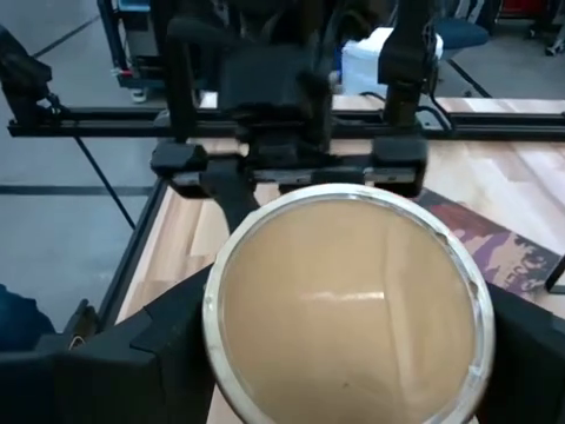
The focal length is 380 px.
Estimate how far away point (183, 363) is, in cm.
6.9
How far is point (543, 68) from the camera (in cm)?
321.1
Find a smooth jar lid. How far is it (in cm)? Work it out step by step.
Position in the image: (347, 306)
Endpoints: (204, 303), (491, 303)
Span in pixels = 491 − 204 = 287 px
Physical span ≈ 5.9 cm
Depth = focal length × physical span ÷ span in pixels = 380 × 5.9 ÷ 287 = 7.8 cm
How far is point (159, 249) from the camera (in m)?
0.43
